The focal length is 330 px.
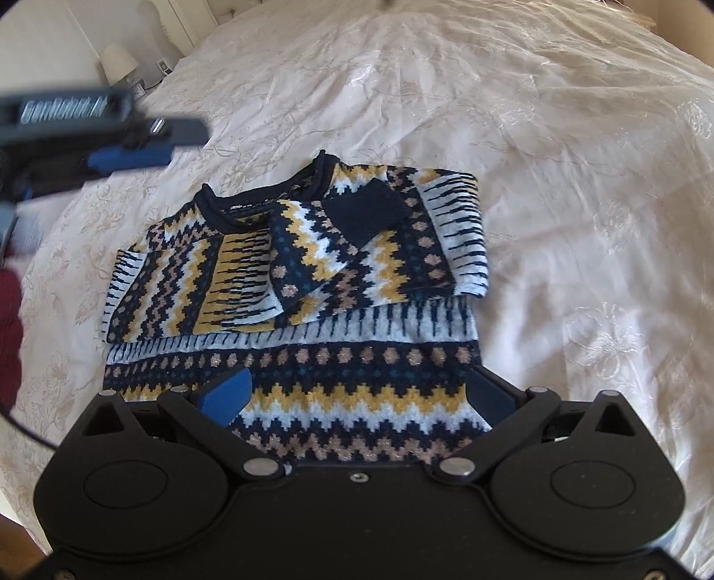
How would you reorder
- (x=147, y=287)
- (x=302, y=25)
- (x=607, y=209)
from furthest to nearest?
1. (x=302, y=25)
2. (x=147, y=287)
3. (x=607, y=209)

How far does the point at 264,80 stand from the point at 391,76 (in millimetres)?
309

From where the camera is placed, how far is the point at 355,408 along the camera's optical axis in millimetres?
212

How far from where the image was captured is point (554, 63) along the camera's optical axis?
1.215 ft

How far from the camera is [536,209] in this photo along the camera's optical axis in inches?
10.16

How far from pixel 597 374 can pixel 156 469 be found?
0.779 ft

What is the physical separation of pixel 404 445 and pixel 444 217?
0.603 ft

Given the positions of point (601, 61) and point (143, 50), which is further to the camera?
point (143, 50)

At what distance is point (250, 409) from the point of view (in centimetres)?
23.1

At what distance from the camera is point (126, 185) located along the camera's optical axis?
505 millimetres

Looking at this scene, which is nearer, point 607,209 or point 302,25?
point 607,209

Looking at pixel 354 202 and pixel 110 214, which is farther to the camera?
pixel 110 214

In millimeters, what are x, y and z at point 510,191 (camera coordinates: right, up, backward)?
(137, 94, -275)

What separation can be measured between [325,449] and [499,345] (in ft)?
0.450

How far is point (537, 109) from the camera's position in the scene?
0.315 meters

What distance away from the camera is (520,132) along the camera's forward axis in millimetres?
301

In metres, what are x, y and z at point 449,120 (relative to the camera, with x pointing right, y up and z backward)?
(0.103, 0.201, -0.343)

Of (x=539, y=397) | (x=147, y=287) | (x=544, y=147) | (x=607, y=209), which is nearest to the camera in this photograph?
(x=539, y=397)

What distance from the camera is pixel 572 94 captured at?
300mm

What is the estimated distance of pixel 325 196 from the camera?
1.077ft

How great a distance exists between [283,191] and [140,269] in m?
0.206

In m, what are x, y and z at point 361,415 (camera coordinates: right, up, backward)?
(0.000, -0.080, -0.208)

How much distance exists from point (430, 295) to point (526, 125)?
0.790 feet
